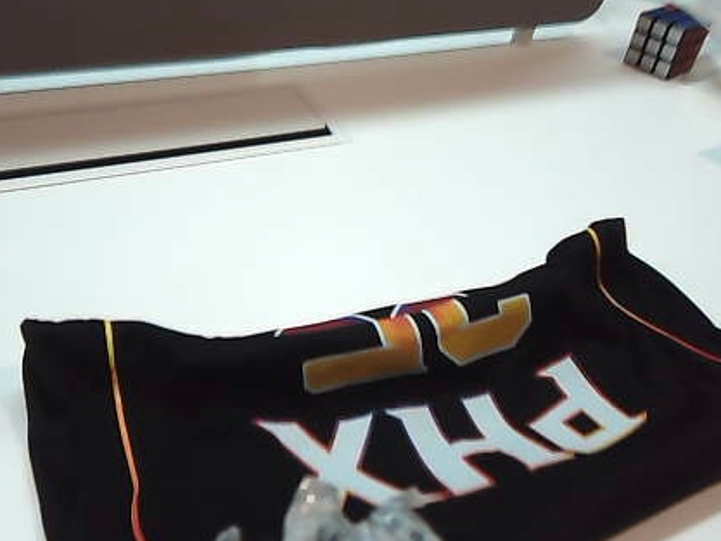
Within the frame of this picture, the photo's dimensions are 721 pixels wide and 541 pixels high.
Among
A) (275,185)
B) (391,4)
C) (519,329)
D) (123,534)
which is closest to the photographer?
(123,534)

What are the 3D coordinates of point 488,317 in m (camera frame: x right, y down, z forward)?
(0.077, 0.028, 0.475)

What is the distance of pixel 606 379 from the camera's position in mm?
498

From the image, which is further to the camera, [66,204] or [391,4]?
[391,4]

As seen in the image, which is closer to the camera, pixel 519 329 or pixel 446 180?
pixel 519 329

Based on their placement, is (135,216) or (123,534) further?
(135,216)

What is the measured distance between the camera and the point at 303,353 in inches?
17.14

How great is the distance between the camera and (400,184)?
2.149ft

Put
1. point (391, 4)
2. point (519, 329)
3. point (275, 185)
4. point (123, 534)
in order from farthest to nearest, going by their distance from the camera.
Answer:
1. point (391, 4)
2. point (275, 185)
3. point (519, 329)
4. point (123, 534)

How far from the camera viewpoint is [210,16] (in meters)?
0.71

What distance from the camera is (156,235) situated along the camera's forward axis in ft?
1.82

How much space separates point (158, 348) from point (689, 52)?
2.370 ft

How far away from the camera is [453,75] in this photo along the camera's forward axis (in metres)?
0.84

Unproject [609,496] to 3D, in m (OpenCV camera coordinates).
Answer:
(0.127, 0.115, 0.410)

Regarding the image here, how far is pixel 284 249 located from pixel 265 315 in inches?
2.87

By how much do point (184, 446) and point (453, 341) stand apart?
16.5 cm

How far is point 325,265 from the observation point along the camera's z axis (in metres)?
0.56

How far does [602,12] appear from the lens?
1.05m

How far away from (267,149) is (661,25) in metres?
0.49

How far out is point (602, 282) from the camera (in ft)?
1.85

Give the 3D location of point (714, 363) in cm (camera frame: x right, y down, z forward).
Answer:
(22.0, 5.8, 50.3)

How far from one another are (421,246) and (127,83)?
336 mm

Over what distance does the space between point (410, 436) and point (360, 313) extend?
0.286ft
